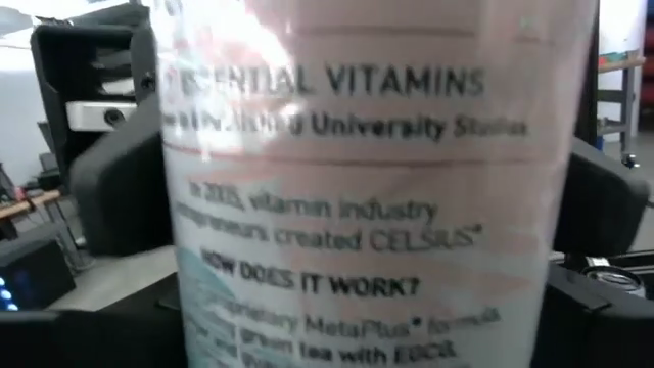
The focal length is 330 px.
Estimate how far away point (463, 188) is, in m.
0.042
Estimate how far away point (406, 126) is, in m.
0.039
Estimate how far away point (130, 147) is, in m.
0.053
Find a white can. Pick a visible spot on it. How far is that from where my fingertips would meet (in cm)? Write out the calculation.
Where the fingertips would meet: pixel (360, 244), depth ≈ 11.0 cm
White can: pixel (369, 116), depth ≈ 3.9 cm
Ahead = object depth - fingertip depth = 3.9 - 11.0 = -7.1 cm
Right of the fingertips ≈ -0.6 cm
Down from the fingertips ≈ -2.7 cm
Distance = √(ahead² + right² + down²) = √((-7.1)² + (-0.6)² + (-2.7)²) = 7.6 cm
